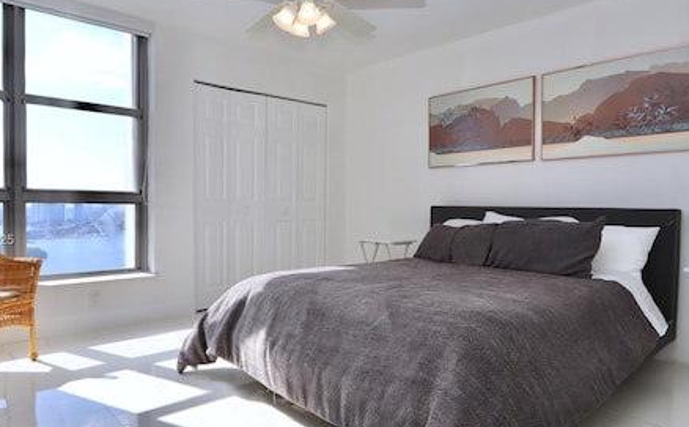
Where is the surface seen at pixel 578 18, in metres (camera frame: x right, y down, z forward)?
(1.65, -1.38, 3.63)

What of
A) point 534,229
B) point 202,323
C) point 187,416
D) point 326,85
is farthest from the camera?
point 326,85

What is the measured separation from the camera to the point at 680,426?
223cm

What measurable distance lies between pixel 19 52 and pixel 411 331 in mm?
3292

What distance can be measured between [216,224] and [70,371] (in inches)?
74.5

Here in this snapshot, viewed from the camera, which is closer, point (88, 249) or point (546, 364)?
point (546, 364)

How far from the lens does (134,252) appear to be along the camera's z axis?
392cm

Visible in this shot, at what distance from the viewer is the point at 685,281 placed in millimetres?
3148

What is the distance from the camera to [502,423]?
1517mm

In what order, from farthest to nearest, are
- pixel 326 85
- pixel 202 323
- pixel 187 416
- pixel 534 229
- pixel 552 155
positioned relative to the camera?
1. pixel 326 85
2. pixel 552 155
3. pixel 534 229
4. pixel 202 323
5. pixel 187 416

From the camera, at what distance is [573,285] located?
2514 millimetres

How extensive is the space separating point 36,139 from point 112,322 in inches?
57.5

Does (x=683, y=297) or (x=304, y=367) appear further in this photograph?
(x=683, y=297)

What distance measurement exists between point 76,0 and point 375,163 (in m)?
2.91

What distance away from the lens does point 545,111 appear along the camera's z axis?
378 centimetres

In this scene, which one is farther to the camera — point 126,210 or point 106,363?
point 126,210

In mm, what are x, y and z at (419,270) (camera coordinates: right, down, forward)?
(459, 358, 3021)

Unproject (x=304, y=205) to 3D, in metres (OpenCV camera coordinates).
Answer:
(-0.42, -0.07, 5.00)

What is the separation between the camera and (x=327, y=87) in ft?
16.9

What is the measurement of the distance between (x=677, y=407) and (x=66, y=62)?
14.5ft

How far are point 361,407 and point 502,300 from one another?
767 millimetres

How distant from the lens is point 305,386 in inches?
79.2

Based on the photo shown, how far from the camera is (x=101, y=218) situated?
371 centimetres
